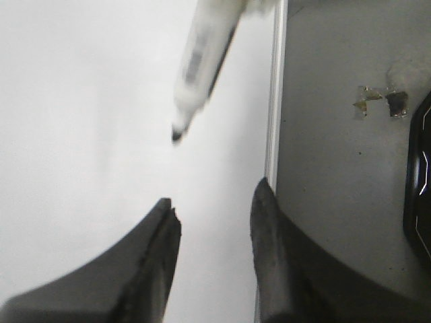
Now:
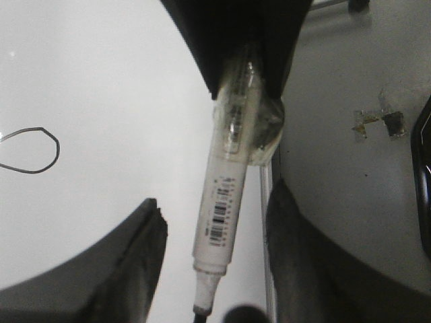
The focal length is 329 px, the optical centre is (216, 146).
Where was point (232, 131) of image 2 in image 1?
moved
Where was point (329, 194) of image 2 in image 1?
[320, 169]
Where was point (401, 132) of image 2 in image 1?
[403, 113]
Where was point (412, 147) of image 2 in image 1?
[411, 130]
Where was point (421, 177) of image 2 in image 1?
[414, 162]
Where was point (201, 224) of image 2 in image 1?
moved
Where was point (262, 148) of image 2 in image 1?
moved
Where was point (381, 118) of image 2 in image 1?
[385, 96]
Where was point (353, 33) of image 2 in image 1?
[369, 0]
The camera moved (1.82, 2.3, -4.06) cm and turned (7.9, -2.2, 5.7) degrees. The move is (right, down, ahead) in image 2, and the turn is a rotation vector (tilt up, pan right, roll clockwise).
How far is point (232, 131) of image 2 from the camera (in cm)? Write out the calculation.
Same point in image 1: it moved, so can't triangulate
Estimated depth ≈ 11.5 cm
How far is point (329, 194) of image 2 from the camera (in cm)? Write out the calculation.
Same point in image 1: (320, 169)
Lens distortion: small
Corrected for the turn = (320, 169) rotated by (-7.9, 2.2, -5.7) degrees = (340, 204)
Shift in x = 340 - 329 = 11 px
Pixels from centre = 340 - 216 = 124 px
Depth = (focal length * move right - pixels from centre * move ahead) / shift = (329 * 1.82 - 124 * (-4.06)) / 11 = (598.78 - (-503.44)) / 11 = 1102.22 / 11 = 100.2 cm
